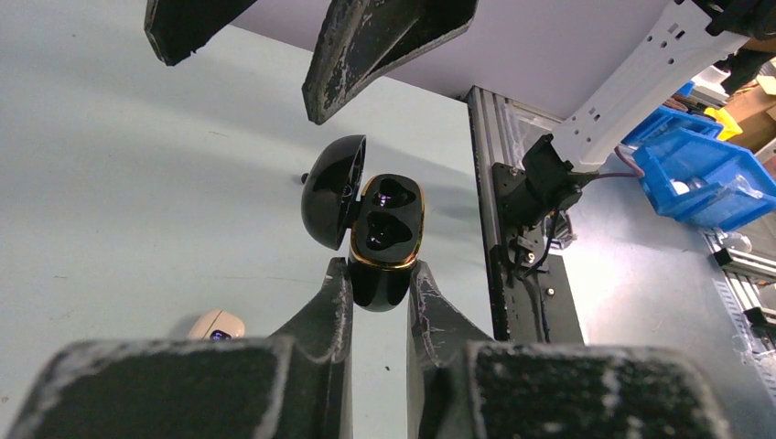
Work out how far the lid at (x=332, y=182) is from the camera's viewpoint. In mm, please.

122 mm.

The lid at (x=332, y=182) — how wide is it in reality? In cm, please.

1.7 cm.

